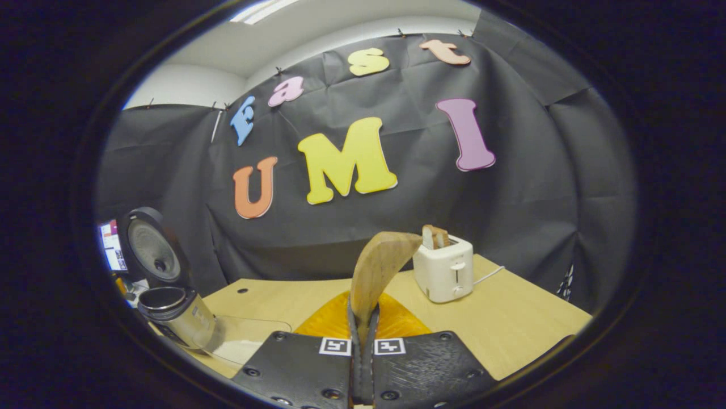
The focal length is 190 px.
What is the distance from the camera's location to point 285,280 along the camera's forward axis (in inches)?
31.14

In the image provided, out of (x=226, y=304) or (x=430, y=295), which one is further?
(x=226, y=304)

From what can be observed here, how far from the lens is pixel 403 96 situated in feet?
1.756

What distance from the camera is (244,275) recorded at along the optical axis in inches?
34.48

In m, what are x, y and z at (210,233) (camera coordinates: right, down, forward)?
(-0.956, 0.090, 0.877)

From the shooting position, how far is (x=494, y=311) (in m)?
0.294

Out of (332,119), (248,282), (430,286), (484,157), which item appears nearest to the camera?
(430,286)

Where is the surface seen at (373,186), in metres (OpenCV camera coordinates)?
(0.038, -0.130, 0.608)

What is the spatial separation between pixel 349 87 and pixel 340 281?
898 millimetres

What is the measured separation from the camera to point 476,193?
53.2cm

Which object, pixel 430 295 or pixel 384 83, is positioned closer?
pixel 430 295

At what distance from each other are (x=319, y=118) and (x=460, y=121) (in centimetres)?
54.0

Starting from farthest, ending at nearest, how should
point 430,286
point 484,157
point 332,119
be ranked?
1. point 332,119
2. point 484,157
3. point 430,286

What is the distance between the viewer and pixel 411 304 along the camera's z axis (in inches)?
17.35

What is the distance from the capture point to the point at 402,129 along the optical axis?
21.88 inches

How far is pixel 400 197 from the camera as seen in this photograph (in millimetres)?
588

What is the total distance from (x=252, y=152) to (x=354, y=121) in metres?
0.558

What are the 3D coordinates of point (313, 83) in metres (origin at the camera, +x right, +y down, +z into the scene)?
(-0.234, -0.742, 0.642)

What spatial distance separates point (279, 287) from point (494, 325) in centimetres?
76.6

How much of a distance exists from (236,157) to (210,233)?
1.833ft

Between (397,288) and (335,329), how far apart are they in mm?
510

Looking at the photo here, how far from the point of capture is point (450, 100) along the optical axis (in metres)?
0.484

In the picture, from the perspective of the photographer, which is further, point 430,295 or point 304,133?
point 304,133
